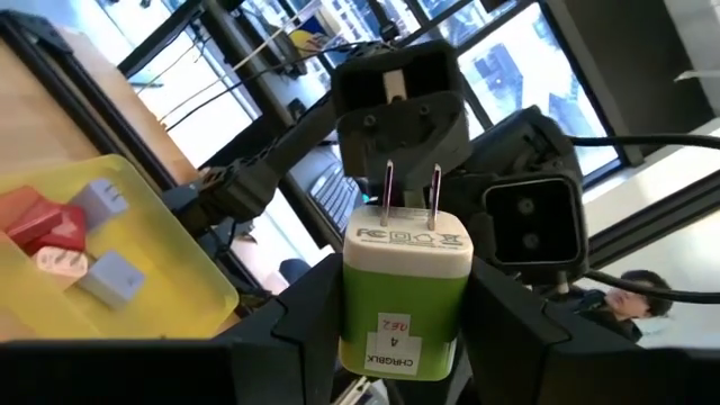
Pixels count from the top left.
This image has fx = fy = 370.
The arm sets a ruler down so it separates the block at x=114, y=280 from the green-and-white plug-in charger at x=408, y=262. Which side of the ruler is the block at x=114, y=280 on in the image, right or left? left
Suppose the camera were aimed squarely at the green-and-white plug-in charger at x=408, y=262. Which way, left or right, should it pan to center the block at x=114, y=280? left
